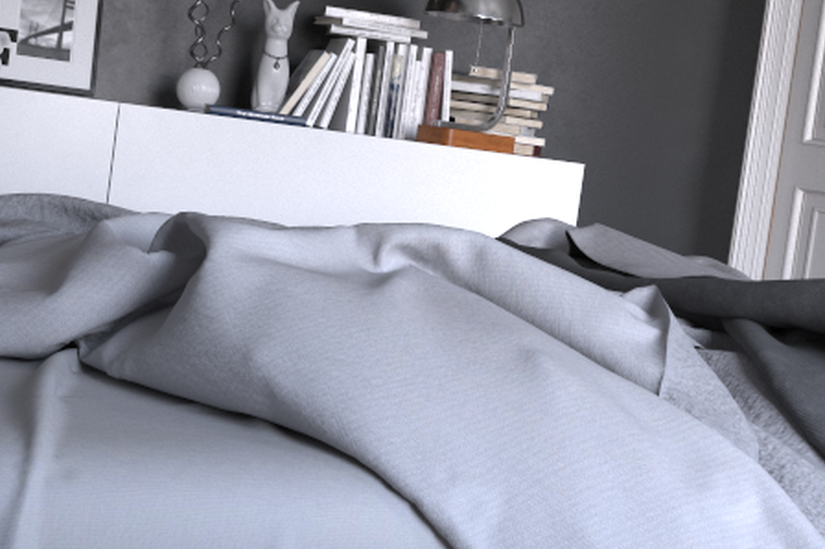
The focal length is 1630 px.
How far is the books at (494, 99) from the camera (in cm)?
551.7
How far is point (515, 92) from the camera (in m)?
5.51
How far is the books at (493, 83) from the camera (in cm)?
553.9
